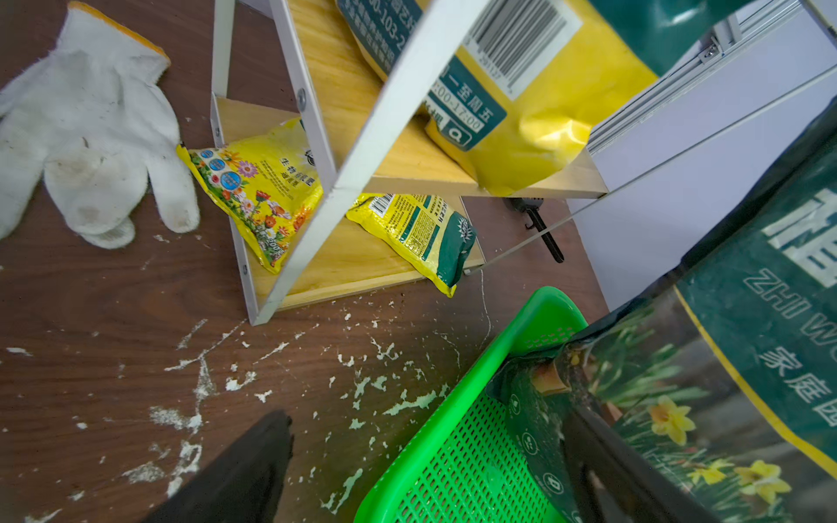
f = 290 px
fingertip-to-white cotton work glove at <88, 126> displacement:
left 24.9 cm, up 7.1 cm and forward 17.5 cm
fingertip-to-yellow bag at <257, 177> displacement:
left 13.3 cm, up 3.6 cm and forward 17.8 cm
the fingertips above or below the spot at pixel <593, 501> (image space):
above
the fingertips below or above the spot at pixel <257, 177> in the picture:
below
